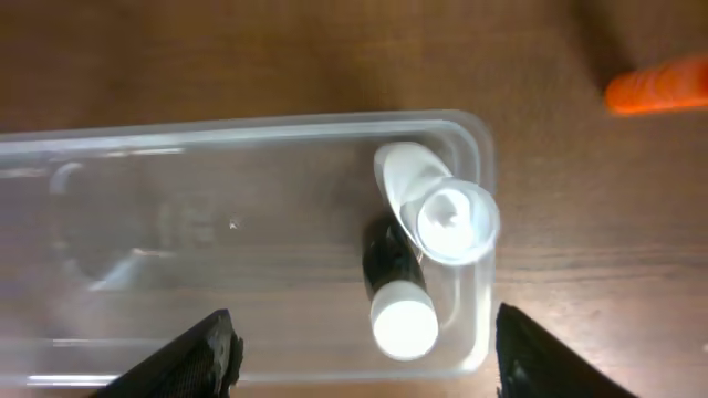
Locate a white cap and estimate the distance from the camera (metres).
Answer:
(399,304), 0.164 metres

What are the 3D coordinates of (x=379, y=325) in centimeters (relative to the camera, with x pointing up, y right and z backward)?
(-5.9, 1.3, -16.5)

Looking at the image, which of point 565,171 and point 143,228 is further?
point 143,228

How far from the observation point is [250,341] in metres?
0.293

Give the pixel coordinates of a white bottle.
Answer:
[444,210]

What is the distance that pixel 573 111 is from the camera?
0.252 metres

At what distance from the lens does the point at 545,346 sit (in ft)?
0.230

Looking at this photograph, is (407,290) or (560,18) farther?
(560,18)

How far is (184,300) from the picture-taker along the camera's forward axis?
0.290 m

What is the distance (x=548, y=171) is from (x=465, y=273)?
9.7 cm

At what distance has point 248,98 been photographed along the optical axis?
0.260 metres

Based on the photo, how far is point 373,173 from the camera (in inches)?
10.46

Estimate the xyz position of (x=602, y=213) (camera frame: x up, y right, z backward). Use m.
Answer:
(-0.012, 0.186, -0.263)

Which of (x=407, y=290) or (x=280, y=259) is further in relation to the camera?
(x=280, y=259)

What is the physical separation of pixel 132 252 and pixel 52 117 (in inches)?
4.63

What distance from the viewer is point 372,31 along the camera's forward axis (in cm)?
24.9

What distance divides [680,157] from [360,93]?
0.234 meters

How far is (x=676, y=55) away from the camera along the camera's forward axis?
0.798 ft

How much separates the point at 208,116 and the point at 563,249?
28.3cm
